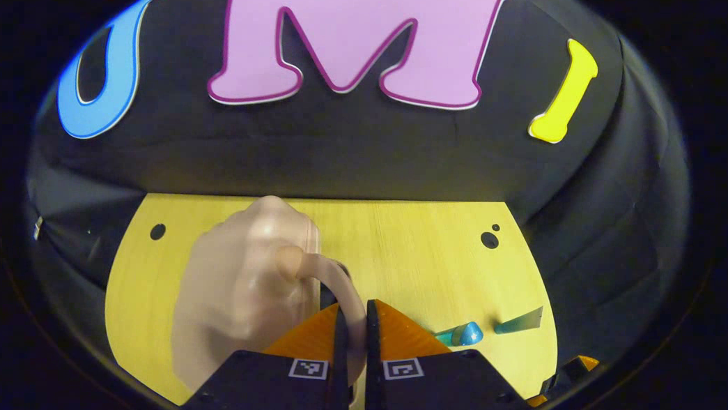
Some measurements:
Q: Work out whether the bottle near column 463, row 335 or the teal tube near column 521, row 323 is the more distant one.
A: teal tube
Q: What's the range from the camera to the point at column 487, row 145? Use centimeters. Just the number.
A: 35.0
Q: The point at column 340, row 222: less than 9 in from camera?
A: nope
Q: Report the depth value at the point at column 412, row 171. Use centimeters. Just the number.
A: 40.7
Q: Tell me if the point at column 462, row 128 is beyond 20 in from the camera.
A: nope
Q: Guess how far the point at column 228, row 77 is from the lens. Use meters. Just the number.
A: 0.177
